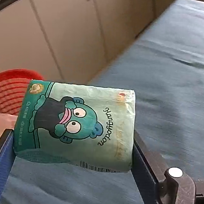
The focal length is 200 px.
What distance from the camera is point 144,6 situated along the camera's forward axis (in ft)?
4.898

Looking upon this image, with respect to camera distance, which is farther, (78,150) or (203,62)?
(203,62)

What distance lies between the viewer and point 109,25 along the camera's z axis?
123.2cm

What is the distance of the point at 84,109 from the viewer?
0.106 metres

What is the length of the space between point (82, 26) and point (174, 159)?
98.7 cm

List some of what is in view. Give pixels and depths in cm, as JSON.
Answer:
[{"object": "green tissue pack", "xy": [78, 124], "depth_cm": 10.1}]

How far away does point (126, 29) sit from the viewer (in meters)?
1.418

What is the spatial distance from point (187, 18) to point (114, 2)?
35.87 inches

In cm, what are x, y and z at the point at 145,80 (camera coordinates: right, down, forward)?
(6.6, -3.1, 29.2)

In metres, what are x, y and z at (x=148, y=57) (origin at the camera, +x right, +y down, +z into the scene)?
(0.082, -0.074, 0.326)

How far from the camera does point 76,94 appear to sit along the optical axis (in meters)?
0.112

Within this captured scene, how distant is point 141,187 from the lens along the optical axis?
0.288 feet

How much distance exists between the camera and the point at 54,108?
105 mm

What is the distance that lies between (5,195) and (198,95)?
0.935 feet

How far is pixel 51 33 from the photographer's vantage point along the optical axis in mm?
899

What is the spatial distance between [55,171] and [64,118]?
141 mm

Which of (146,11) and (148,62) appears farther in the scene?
(146,11)

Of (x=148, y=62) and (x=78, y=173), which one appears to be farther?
(x=148, y=62)
